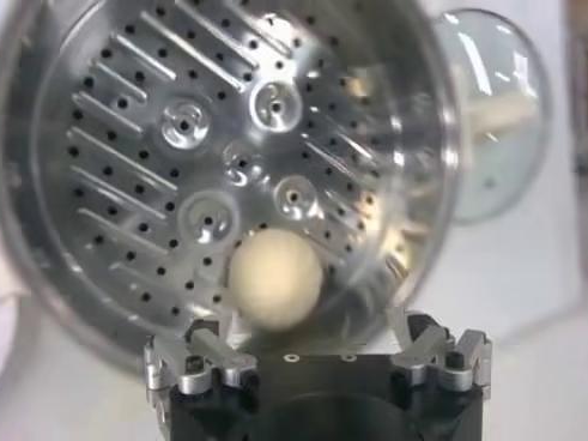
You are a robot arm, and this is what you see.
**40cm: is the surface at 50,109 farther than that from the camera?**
No.

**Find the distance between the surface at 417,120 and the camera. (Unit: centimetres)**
Its depth is about 31.5cm.

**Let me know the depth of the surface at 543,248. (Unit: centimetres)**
Around 62.1cm.

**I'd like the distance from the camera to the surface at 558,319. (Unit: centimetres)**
About 65.9cm.

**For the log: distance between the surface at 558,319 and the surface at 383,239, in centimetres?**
It comes to 51.7cm.

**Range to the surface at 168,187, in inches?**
Depth: 11.3in.

